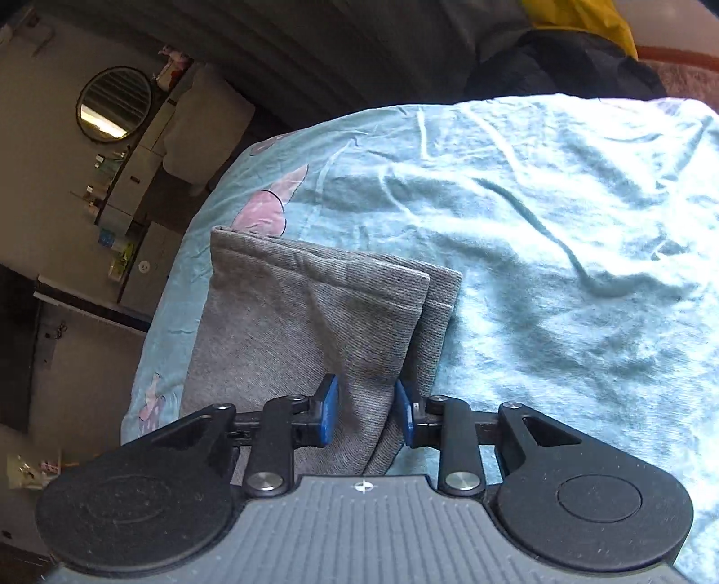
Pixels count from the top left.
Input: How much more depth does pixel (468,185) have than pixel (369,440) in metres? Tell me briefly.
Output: Roughly 0.048 meters.
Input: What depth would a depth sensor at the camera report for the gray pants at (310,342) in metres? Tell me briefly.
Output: Close to 0.189 meters.
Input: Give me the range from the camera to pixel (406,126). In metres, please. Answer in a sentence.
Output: The depth is 0.269 meters.
